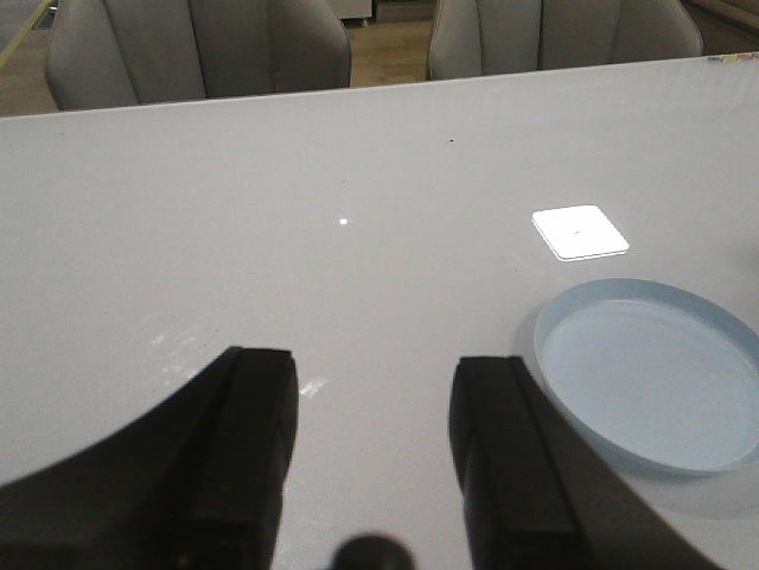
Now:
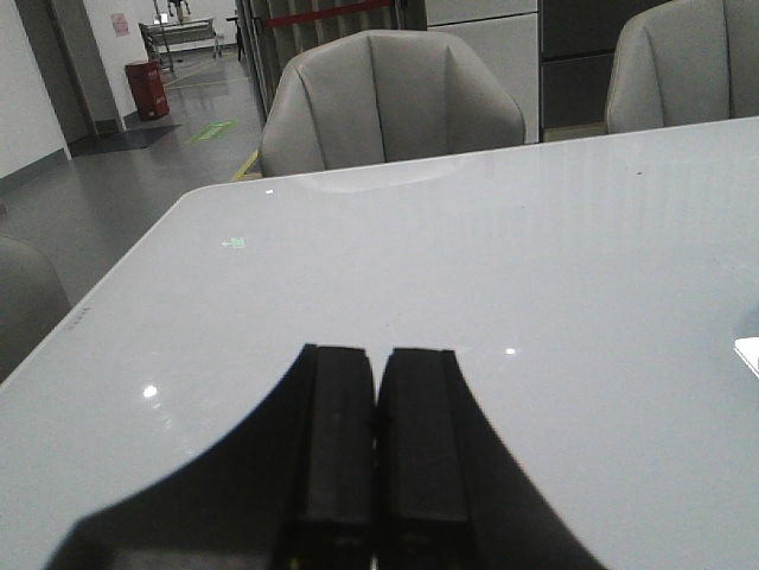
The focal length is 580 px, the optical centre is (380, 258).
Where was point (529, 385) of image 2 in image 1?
[344, 411]
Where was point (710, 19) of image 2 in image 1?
out of view
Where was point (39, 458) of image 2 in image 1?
out of view
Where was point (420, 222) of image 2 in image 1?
[242, 194]
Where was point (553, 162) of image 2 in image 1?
[376, 114]
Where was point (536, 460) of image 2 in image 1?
[347, 498]
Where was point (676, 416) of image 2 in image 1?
hidden
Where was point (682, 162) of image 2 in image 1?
[491, 125]
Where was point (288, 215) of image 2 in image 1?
[91, 174]
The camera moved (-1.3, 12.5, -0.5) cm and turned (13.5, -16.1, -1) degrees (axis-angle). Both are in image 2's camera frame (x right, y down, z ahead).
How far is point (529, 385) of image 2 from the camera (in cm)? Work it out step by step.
In image 1: (344, 411)
Lens distortion: small
Corrected for the turn = (344, 411) rotated by (-13.5, 16.1, 1) degrees = (510, 577)
Disparity in y = 577 - 385 = 192 px
Pixels from centre = 577 - 258 = 319 px
Depth = (focal length × move down - pixels from centre × move ahead) / disparity = (580 × 12.5 - 319 × (-0.5)) / 192 = (7250 - (-159.5)) / 192 = 7409.5 / 192 = 38.6 cm
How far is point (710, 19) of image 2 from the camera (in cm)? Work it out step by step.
In image 1: out of view, so can't triangulate
Depth by eye ≈ 100.1 cm
